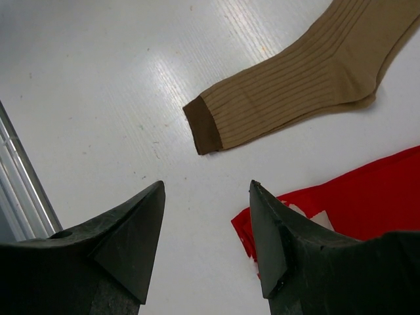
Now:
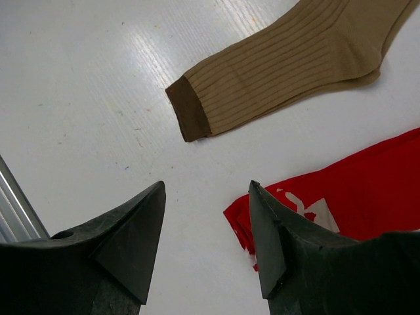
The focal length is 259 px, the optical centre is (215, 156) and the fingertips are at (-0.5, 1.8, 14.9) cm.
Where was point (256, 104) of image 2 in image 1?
[263, 123]
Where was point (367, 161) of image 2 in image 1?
[364, 177]
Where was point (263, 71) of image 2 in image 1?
[271, 94]
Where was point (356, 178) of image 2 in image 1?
[354, 192]
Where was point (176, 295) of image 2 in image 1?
[183, 301]
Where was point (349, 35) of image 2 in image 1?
[347, 64]
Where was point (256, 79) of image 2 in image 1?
[264, 100]
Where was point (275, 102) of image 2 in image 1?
[281, 121]
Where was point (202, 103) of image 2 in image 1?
[215, 120]
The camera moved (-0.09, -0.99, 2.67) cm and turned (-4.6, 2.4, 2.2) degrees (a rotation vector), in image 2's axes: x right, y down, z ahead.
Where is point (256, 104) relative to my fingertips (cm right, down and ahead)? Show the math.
Same point in image 1: (263, 123)
Lens distortion: small
With the camera's turn undone = (263, 123) rotated by (4.6, -2.4, -2.2) degrees = (251, 100)
Shift in x = 251 − 256 = -5 px, too small to triangulate
Depth ≈ 26.0 cm
Right of the camera = (x − centre x) × depth / focal length = (256 − 215) × 26.0 / 259 = 4.1 cm
Down from the camera = (y − centre y) × depth / focal length = (104 − 156) × 26.0 / 259 = -5.2 cm
Offset = (right, down, depth) − fingertips = (4.1, -5.2, 26.0) − (-0.5, 1.8, 14.9) = (4.6, -7.0, 11.1) cm
Between the fingers? no
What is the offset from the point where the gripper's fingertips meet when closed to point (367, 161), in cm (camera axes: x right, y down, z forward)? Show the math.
Same point in image 1: (364, 177)
Lens distortion: small
With the camera's turn undone = (364, 177) rotated by (4.6, -2.4, -2.2) degrees = (350, 151)
Shift in x = 350 − 367 = -17 px
Pixels from centre = 350 − 215 = 135 px
Depth = (focal length × move right − pixels from centre × move ahead) / shift = (259 × (-0.09) − 135 × 2.67) / (-17) = (-23.31 − 360.45) / (-17) = -383.76 / (-17) = 22.6 cm
Right of the camera = (x − centre x) × depth / focal length = (367 − 215) × 22.6 / 259 = 13.3 cm
Down from the camera = (y − centre y) × depth / focal length = (161 − 156) × 22.6 / 259 = 0.4 cm
Offset = (right, down, depth) − fingertips = (13.3, 0.4, 22.6) − (-0.5, 1.8, 14.9) = (13.8, -1.4, 7.7) cm
Between the fingers? no
